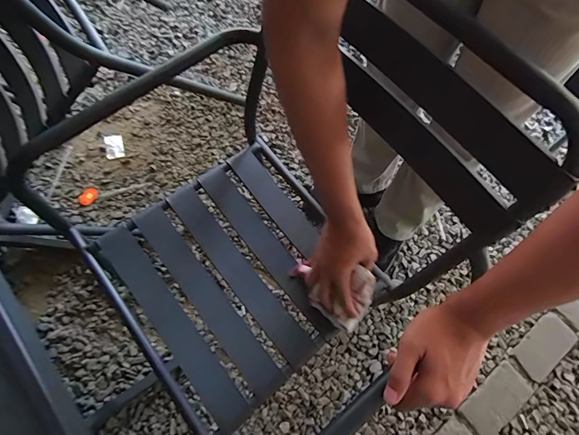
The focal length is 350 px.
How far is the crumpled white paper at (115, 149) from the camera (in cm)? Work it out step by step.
Edge pixels: (112, 135), (116, 159)
Physical size: about 8.1 cm
Apparent size = sqrt((116 - 112)^2 + (159 - 135)^2) = 24 px
Distance = focal length * physical size / apparent size = 350 * 8.1 / 24 = 118.1 cm
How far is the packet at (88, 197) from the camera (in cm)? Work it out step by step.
Edge pixels: (80, 204), (96, 188)
Physical size: about 7.3 cm
Apparent size = sqrt((96 - 80)^2 + (204 - 188)^2) = 23 px
Distance = focal length * physical size / apparent size = 350 * 7.3 / 23 = 111.1 cm
